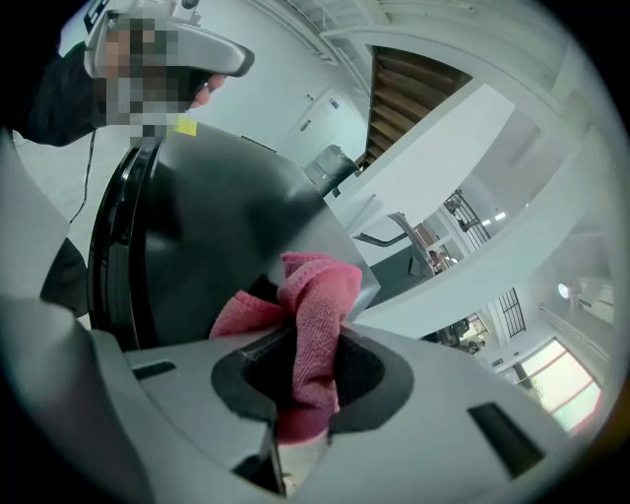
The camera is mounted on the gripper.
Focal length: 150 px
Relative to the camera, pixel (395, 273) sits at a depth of 1.14 meters.
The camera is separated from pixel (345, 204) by 1.18 meters.
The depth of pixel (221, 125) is 2.11 meters.
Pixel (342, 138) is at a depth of 3.52 meters.
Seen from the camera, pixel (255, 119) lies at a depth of 2.33 meters.
